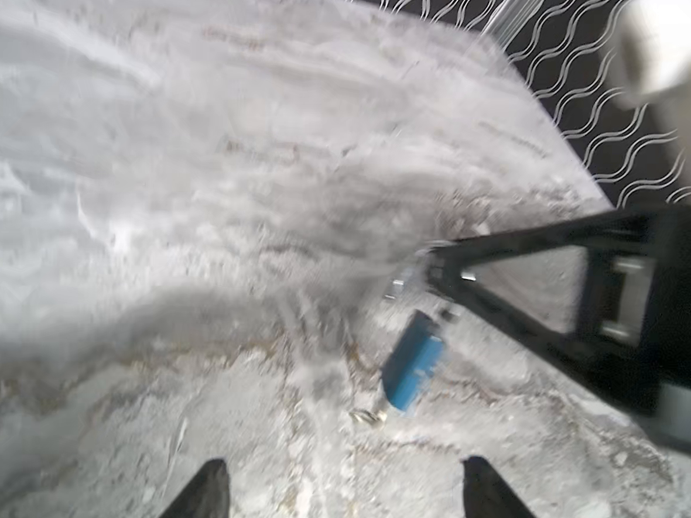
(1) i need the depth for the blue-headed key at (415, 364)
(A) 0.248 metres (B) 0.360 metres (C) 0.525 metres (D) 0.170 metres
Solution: D
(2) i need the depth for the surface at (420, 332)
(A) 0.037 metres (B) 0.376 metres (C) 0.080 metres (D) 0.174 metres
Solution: D
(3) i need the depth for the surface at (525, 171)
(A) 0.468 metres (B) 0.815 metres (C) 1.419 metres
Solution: A
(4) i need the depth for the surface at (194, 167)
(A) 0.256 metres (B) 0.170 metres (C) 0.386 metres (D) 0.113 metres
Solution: A
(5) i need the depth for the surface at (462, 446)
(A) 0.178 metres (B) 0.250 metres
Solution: B
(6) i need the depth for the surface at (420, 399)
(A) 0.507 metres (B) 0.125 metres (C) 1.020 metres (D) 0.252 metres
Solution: D
